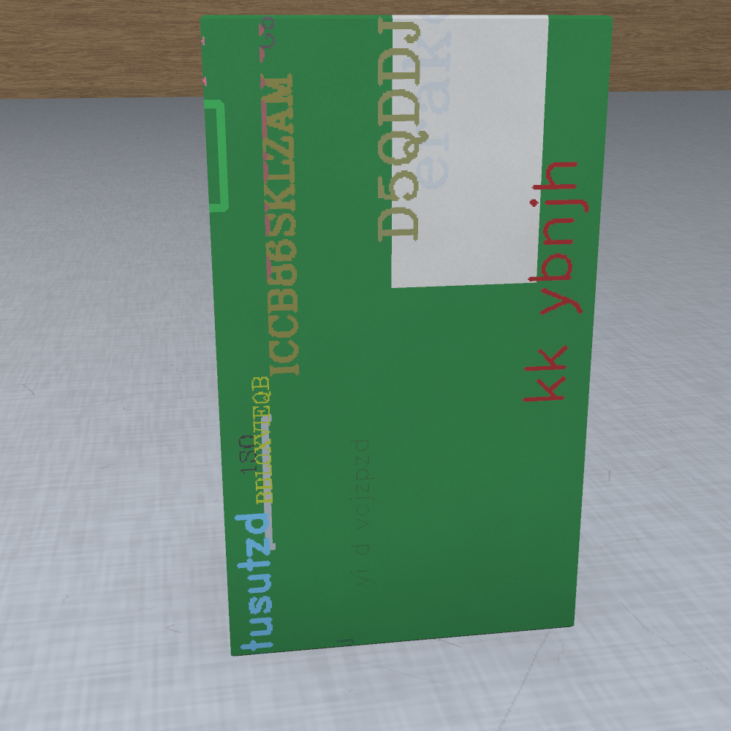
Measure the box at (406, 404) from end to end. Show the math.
Real span ≈ 15.6 cm
Edge pixels: (406, 15), (406, 640)
Apparent span = 640 - 15 = 625 px
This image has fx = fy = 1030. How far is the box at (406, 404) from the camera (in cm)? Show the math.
Depth = focal length · real span / apparent span = 1030 · 15.6 / 625 = 25.7 cm
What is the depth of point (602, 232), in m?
0.865
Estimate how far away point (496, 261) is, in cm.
24.4
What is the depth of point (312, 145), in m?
0.229
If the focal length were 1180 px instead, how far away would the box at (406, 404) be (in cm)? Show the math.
Depth = focal length · real span / apparent span = 1180 · 15.6 / 625 = 29.5 cm
